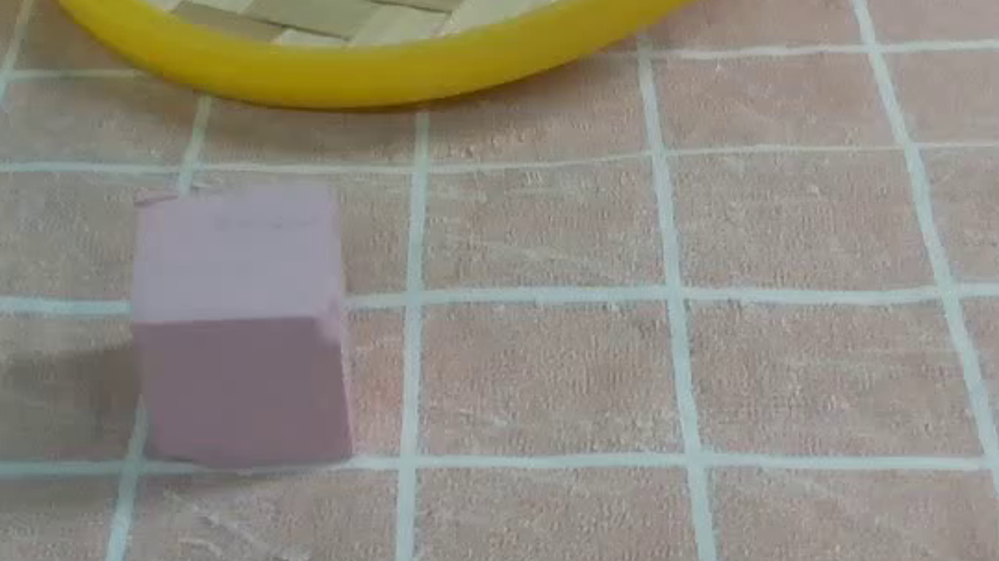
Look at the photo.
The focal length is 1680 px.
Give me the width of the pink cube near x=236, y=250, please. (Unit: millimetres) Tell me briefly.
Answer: The pink cube near x=236, y=250 is roughly 34 mm across.
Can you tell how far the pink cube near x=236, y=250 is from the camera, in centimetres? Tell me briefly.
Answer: From the lens, the pink cube near x=236, y=250 is about 28.0 cm away.
